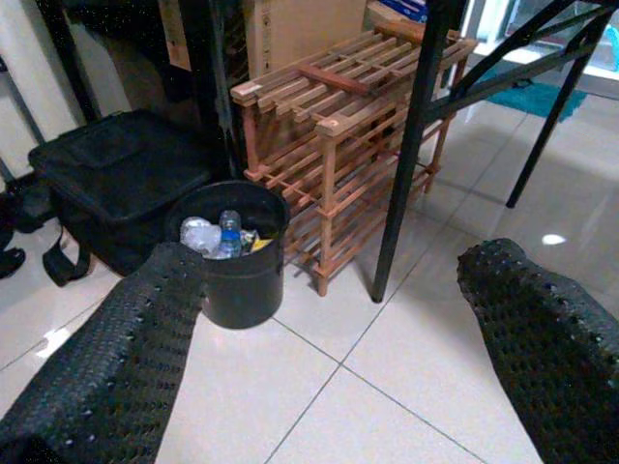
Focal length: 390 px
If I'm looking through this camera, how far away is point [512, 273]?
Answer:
8.2 cm
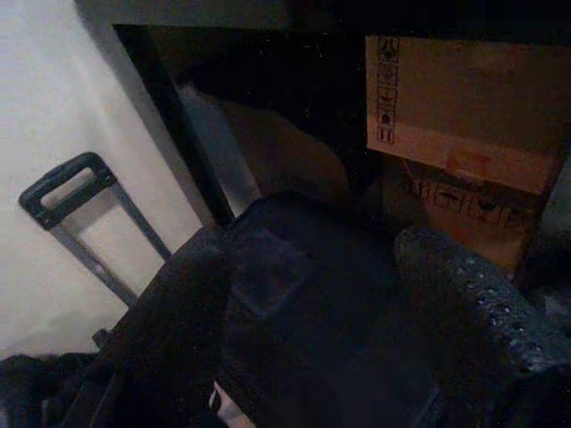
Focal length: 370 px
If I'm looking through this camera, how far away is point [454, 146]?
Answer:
40.8 cm
